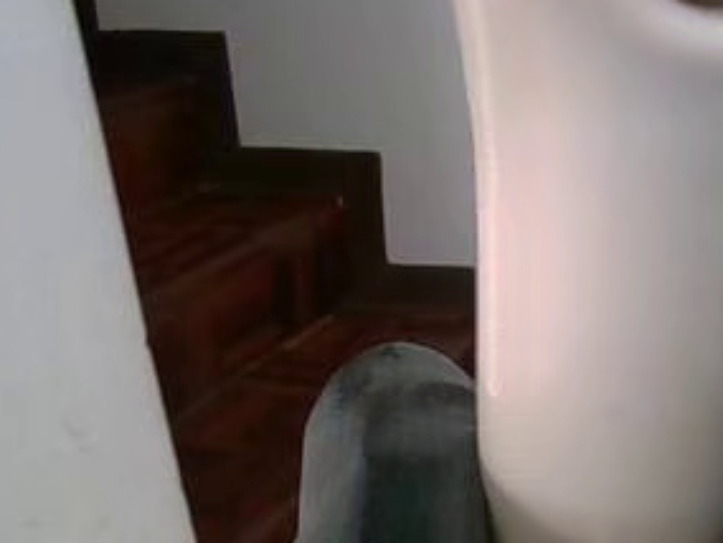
please estimate depth for the beige brush handle @ <632, 255>
(Unit: mm) Roughly is fine. -> about 61 millimeters
Guess how far the spot at pixel <498, 541> is from the lens. (Unit: mm) Roughly is fine. -> about 74 millimeters
Give me the depth of the spot at pixel <447, 457>. (Unit: mm) Roughly is fine. -> about 76 millimeters
